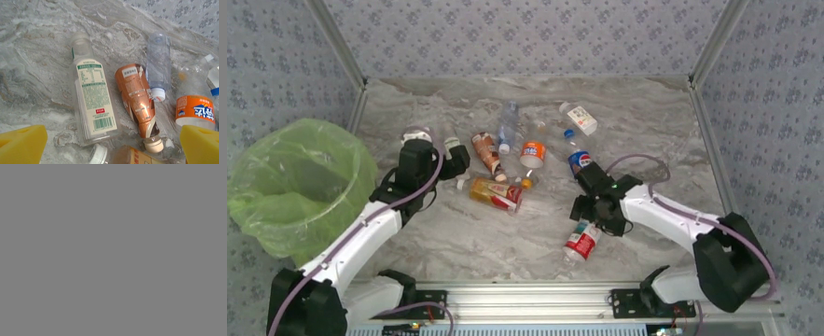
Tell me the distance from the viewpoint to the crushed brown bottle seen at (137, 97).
I'd say 23.5 cm.
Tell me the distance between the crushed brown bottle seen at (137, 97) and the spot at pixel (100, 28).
Roughly 21.6 cm in a straight line.
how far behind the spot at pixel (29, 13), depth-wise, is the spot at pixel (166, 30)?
It's 15.3 cm farther away.
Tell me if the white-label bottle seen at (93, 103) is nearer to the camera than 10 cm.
no
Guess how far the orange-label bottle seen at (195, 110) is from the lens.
Roughly 25.7 cm.
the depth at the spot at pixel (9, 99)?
About 21.4 cm.
